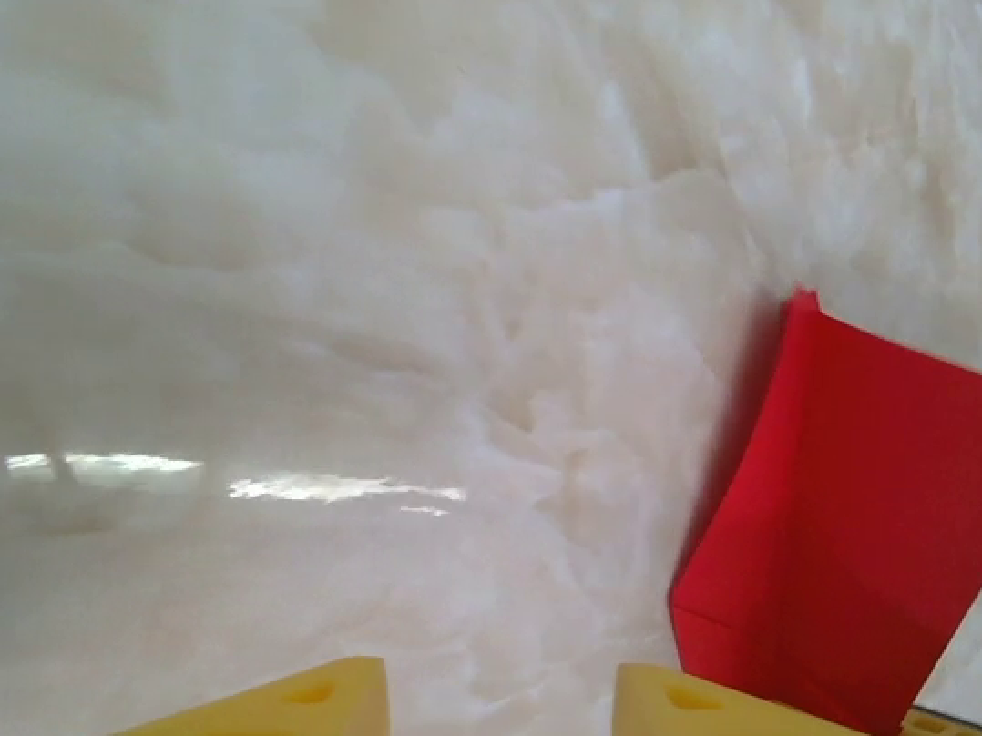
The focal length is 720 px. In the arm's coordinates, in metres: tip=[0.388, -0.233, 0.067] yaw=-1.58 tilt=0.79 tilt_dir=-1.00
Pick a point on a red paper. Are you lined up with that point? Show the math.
Red paper: at (893, 470)
Where the gripper would land if lowered straight down: (327, 606)
Gap right in the picture ≈ 0.142 m
Gap up in the picture ≈ 0.020 m
Picture right, in the arm's axes = (cos(yaw), sin(yaw)) = (cos(-1.58), sin(-1.58)) = (-0.009, -1.000)
Picture up, in the arm's axes = (-sin(yaw), cos(yaw)) = (1.000, -0.009)
Move = gap right * picture right + gap up * picture up = 0.142 * (-0.009, -1.000) + 0.020 * (1.000, -0.009) = (0.019, -0.142) m
New position = tip + move = (0.388, -0.233) + (0.019, -0.142) = (0.407, -0.375) m
Length of the move = sqrt(0.019^2 + (-0.142)^2) = 0.143 m
Lined up (within 0.02 m)? 0.143 >= 0.02, so no
